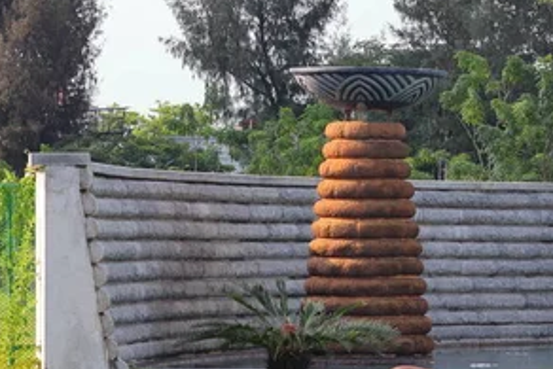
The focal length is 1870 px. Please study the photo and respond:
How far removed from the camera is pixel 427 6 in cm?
6312

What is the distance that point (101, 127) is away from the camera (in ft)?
204

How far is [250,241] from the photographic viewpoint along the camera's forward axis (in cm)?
2159

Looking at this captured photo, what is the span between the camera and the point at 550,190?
982 inches

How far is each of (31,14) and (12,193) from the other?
3778cm

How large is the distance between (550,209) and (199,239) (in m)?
6.42

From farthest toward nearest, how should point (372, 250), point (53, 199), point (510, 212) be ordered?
1. point (510, 212)
2. point (372, 250)
3. point (53, 199)

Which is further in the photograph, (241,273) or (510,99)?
(510,99)

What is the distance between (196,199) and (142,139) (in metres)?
34.6

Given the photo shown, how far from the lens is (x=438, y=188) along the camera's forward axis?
78.7 feet

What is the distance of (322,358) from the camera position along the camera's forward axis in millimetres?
20629

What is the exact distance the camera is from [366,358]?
20.6 m

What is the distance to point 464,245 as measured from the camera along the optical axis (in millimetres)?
24149

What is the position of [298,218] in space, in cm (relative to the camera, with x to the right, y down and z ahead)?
(26, 41, 2234)

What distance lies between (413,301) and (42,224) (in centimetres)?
504

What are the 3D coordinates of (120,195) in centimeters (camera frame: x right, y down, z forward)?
(-156, 11, 1867)

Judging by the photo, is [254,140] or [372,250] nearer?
[372,250]

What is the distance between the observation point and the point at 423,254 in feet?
77.4

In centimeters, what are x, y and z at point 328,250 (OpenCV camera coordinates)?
(58, 73, 2072)

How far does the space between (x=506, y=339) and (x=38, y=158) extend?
8.87 meters

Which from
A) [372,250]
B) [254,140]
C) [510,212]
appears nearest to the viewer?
[372,250]

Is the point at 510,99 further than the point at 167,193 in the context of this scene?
Yes

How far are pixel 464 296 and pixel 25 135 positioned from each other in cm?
3356
